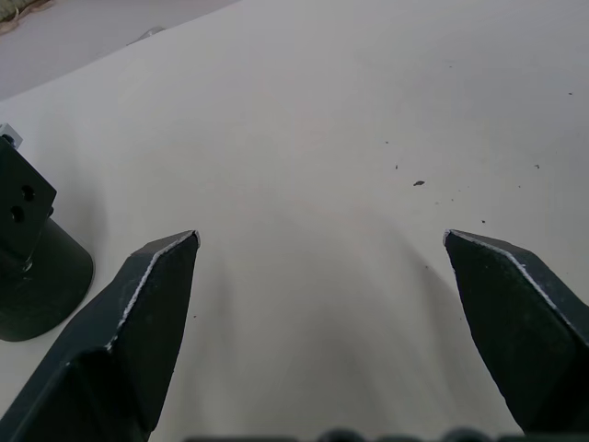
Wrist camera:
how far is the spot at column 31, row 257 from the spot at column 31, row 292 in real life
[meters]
0.014 meters.

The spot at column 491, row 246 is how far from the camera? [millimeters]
79 millimeters.

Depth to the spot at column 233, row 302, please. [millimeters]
134 millimeters.

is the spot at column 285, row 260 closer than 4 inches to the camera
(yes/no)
No.

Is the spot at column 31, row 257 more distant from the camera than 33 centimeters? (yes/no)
No.

